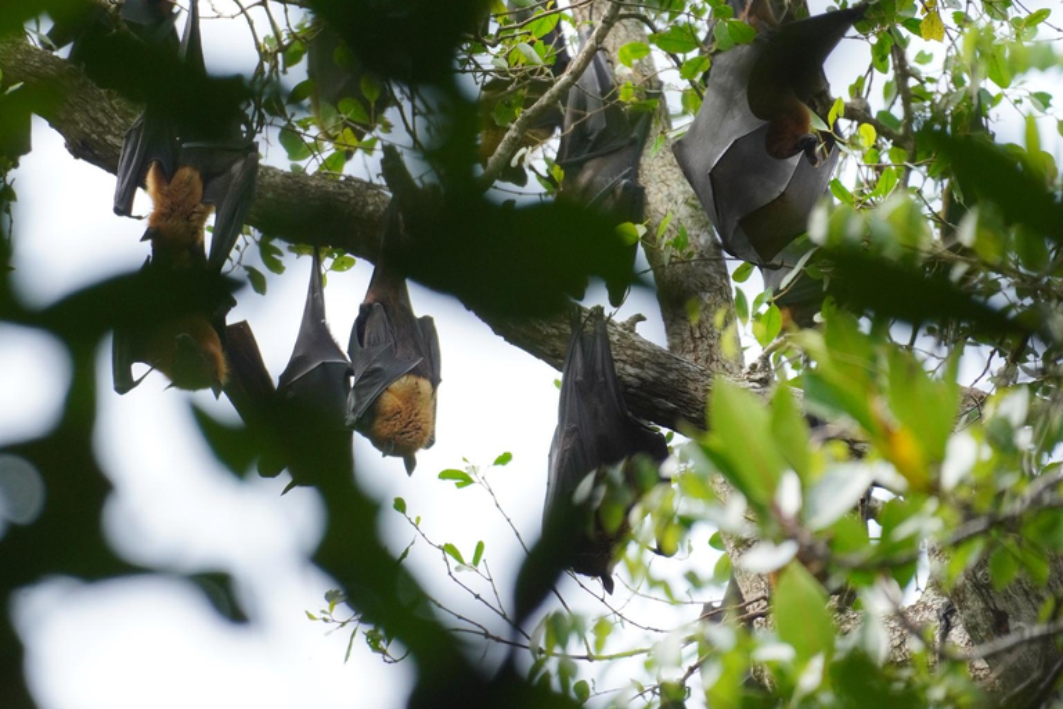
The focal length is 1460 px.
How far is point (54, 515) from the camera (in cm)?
54.7
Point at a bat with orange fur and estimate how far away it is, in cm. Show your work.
Location: (393, 364)
Edges: (388, 209), (407, 472)
Apparent size = √((407 − 388)² + (472 − 209)²) = 264 px
Physical size ≈ 33.5 cm
Depth = focal length × physical size / apparent size = 1460 × 33.5 / 264 = 185.3 cm
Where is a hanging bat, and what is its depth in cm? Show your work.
Location: (593, 449)
Edges: (587, 573), (598, 308)
Apparent size = √((598 − 587)² + (573 − 308)²) = 265 px
Physical size ≈ 27.4 cm
Depth = focal length × physical size / apparent size = 1460 × 27.4 / 265 = 151.0 cm
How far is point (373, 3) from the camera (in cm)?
55.0
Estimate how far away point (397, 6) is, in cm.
55.0
